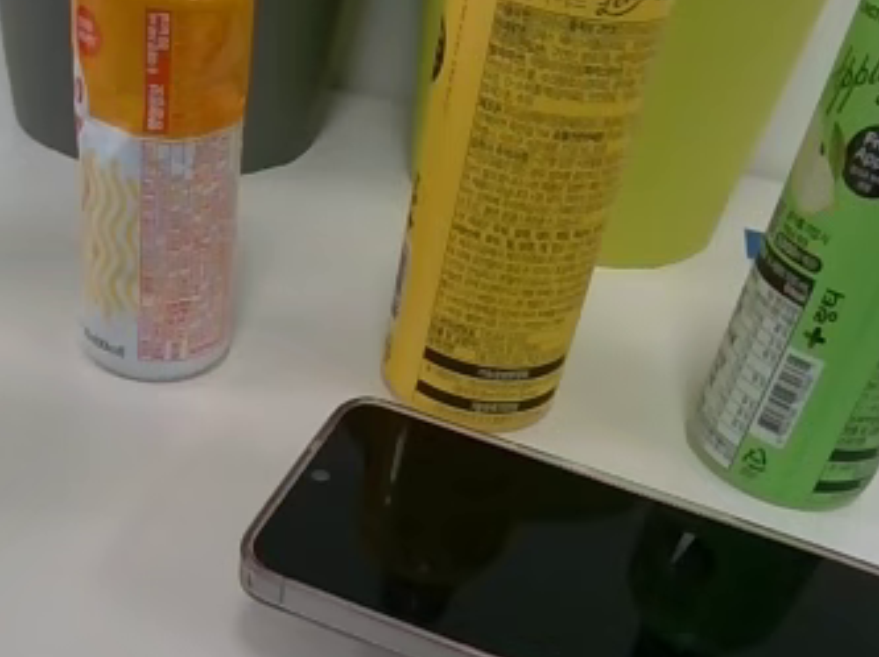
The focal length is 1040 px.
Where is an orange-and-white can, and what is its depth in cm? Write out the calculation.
Location: (159, 149)
Endpoints: (80, 154), (241, 154)
Apparent size = 241 − 80 = 161 px
True size ≈ 4.9 cm
Depth = focal length × true size / apparent size = 1040 × 4.9 / 161 = 31.7 cm
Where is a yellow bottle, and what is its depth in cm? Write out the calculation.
Location: (531, 83)
Endpoints: (439, 34), (645, 82)
Apparent size = √((645 − 439)² + (82 − 34)²) = 212 px
True size ≈ 6.0 cm
Depth = focal length × true size / apparent size = 1040 × 6.0 / 212 = 29.4 cm
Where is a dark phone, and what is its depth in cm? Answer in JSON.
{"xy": [597, 605], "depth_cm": 24.2}
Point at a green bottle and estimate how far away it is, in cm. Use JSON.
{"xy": [843, 257], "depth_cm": 29.4}
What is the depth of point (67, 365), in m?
0.357
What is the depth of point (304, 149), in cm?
53.3
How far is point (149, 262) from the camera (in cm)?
32.5
